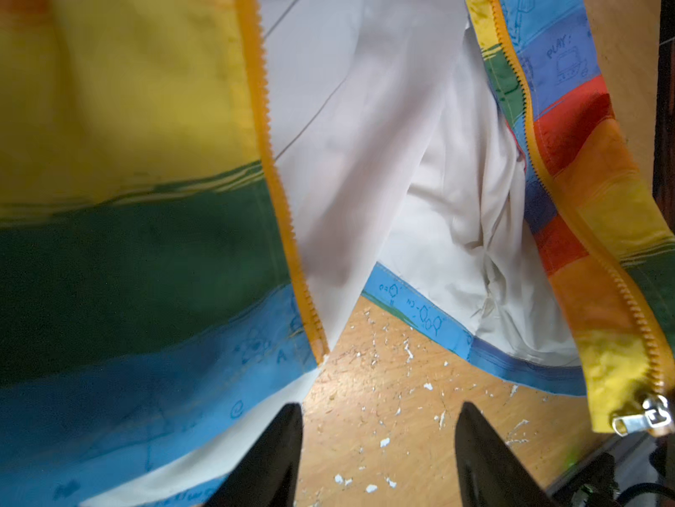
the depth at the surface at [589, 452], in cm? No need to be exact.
The depth is 33 cm.
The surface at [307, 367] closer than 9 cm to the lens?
no
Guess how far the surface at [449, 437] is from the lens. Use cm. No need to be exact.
Somewhere near 22 cm.
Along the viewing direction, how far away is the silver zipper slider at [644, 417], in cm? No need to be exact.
Roughly 12 cm from the viewpoint.
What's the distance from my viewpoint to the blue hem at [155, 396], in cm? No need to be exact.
Maybe 12 cm.
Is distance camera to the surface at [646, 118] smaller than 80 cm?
yes
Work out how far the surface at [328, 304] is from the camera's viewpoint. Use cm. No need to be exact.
16 cm or so.
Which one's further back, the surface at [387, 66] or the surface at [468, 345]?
The more distant is the surface at [468, 345].
